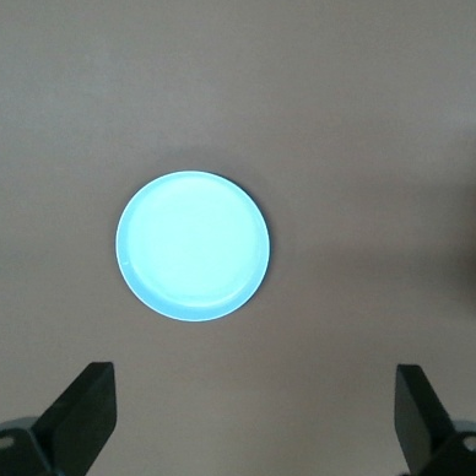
Operator: Give your best guess for how wide the light-blue plate located at 191,243 is. Round it. Spell it out.
Robot: nineteen centimetres
